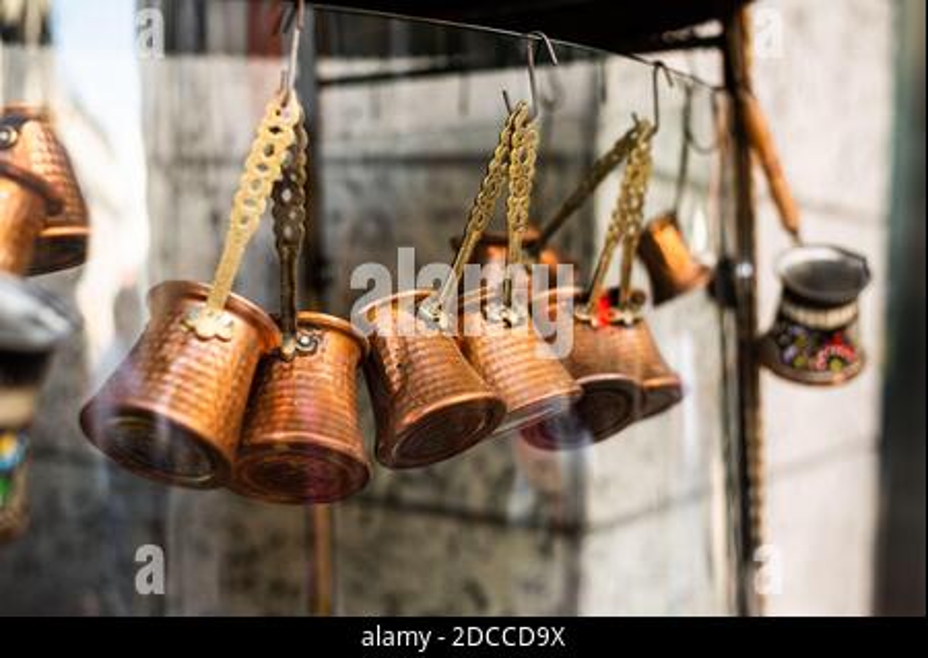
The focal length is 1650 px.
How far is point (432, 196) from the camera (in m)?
1.683
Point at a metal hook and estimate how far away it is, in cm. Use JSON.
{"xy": [533, 77], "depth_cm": 117.1}
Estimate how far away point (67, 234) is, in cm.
108.9
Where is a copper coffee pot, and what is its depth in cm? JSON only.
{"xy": [196, 347], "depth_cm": 103.3}
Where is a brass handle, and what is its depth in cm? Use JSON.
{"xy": [291, 240], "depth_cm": 106.2}
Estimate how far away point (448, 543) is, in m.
1.707
